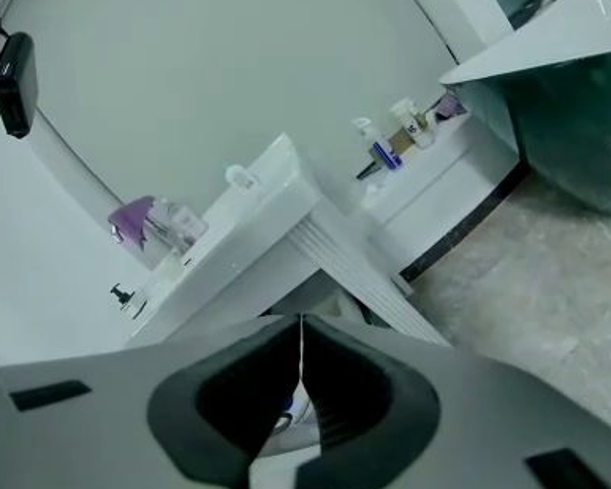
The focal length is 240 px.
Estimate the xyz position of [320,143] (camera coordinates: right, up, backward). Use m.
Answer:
(0.058, 0.390, -0.864)

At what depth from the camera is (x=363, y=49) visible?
0.69 metres

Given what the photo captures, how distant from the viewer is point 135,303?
31.24 inches

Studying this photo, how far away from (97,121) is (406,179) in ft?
4.17

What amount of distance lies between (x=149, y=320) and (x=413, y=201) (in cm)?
84.7

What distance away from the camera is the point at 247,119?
2.621 ft

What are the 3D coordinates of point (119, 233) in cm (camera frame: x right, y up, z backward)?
(-56.1, 1.3, -62.3)

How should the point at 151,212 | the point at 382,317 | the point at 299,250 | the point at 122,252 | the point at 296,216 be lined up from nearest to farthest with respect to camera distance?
the point at 296,216 → the point at 299,250 → the point at 382,317 → the point at 151,212 → the point at 122,252

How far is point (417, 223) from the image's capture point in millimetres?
863

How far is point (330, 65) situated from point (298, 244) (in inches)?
29.63

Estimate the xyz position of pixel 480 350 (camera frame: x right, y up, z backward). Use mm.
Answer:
(530, -349, -631)

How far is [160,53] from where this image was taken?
63.3 cm

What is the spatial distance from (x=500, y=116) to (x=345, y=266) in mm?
424

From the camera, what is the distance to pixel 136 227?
647 millimetres

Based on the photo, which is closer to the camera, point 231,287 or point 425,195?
point 231,287

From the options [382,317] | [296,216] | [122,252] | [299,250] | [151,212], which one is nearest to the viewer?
[296,216]

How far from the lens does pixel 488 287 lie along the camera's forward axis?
2.369 feet

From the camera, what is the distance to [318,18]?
2.032ft

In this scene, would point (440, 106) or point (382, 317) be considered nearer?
point (382, 317)

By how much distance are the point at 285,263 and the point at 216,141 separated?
701 millimetres

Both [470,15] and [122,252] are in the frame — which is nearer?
[470,15]

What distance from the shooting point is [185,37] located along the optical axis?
2.017 ft

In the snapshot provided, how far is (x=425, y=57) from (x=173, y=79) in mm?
1002
